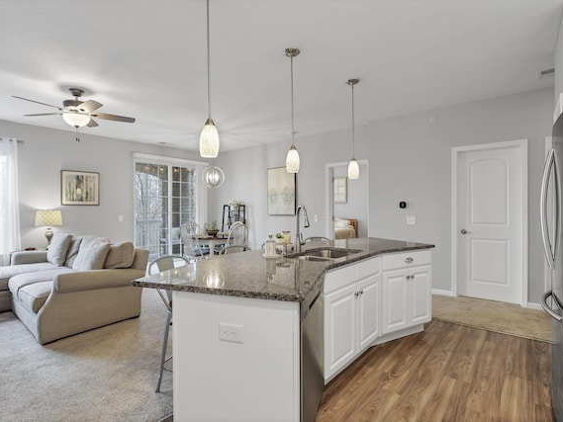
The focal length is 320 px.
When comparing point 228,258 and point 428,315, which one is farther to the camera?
point 428,315

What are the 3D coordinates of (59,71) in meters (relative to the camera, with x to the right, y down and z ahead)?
(-2.18, -1.37, 3.19)

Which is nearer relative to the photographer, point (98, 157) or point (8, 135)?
point (8, 135)

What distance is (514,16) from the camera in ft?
7.70

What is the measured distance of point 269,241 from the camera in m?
2.53

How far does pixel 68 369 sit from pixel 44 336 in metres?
0.71

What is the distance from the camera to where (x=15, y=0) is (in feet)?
6.97

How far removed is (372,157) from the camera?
510cm

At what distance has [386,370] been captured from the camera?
2.45 m

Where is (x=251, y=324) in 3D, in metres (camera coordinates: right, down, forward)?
(-0.14, 0.54, 1.55)

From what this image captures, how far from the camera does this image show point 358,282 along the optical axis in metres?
2.43

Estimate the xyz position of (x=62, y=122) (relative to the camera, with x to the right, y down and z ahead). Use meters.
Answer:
(-3.38, -1.38, 5.02)

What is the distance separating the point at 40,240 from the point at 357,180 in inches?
255

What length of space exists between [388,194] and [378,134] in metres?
0.94

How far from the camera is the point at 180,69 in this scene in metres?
3.19

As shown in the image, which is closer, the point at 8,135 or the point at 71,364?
the point at 71,364

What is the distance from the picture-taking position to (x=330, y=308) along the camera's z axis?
205cm

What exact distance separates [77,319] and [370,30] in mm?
3744

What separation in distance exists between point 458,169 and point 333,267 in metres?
3.24

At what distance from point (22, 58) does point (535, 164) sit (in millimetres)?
5443

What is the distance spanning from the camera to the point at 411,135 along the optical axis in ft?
15.5

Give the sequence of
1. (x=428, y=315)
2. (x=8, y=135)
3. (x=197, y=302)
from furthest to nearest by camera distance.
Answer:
(x=8, y=135)
(x=428, y=315)
(x=197, y=302)

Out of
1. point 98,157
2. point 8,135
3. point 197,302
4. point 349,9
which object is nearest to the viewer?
point 197,302
